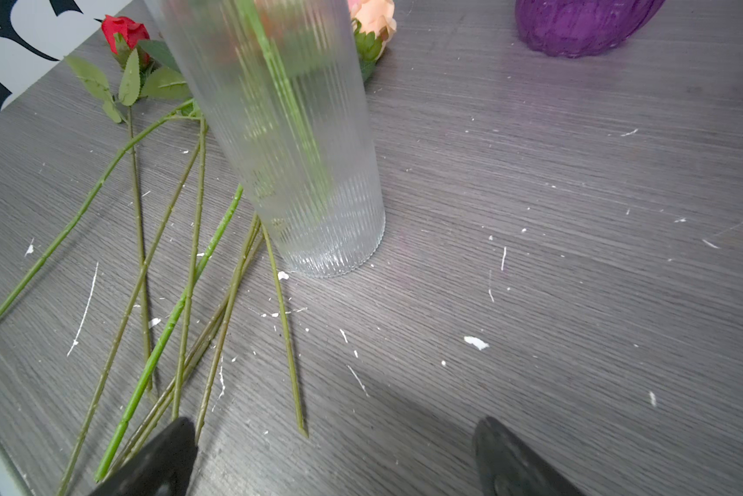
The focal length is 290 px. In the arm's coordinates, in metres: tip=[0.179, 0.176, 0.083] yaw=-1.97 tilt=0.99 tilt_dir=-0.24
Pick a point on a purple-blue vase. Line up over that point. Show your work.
Purple-blue vase: pixel (562, 28)
Going straight down, the gripper lands at: (369, 434)
Error right in the picture ≈ 0.183 m
Error up in the picture ≈ 0.280 m
Picture right, in the arm's axes = (cos(yaw), sin(yaw)) = (cos(-1.97), sin(-1.97)) = (-0.389, -0.921)
Picture up, in the arm's axes = (-sin(yaw), cos(yaw)) = (0.921, -0.389)
Move = error right · picture right + error up · picture up = 0.183 · (-0.389, -0.921) + 0.280 · (0.921, -0.389) = (0.187, -0.277) m
Target = tip + move = (0.179, 0.176) + (0.187, -0.277) = (0.366, -0.101) m
Length of the move = √(0.187² + (-0.277)²) = 0.334 m
Lined up before moving (within 0.02 m)? 0.334 ≥ 0.02, so no
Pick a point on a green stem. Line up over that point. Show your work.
Green stem: pixel (283, 318)
Going straight down, the gripper lands at: (369, 434)
Error right in the picture ≈ -0.054 m
Error up in the picture ≈ 0.066 m
Picture right, in the arm's axes = (cos(yaw), sin(yaw)) = (cos(-1.97), sin(-1.97)) = (-0.389, -0.921)
Picture up, in the arm's axes = (-sin(yaw), cos(yaw)) = (0.921, -0.389)
Move = error right · picture right + error up · picture up = -0.054 · (-0.389, -0.921) + 0.066 · (0.921, -0.389) = (0.082, 0.024) m
Target = tip + move = (0.179, 0.176) + (0.082, 0.024) = (0.261, 0.200) m
Length of the move = √(0.082² + 0.024²) = 0.085 m
Lined up before moving (within 0.02 m)? 0.085 ≥ 0.02, so no
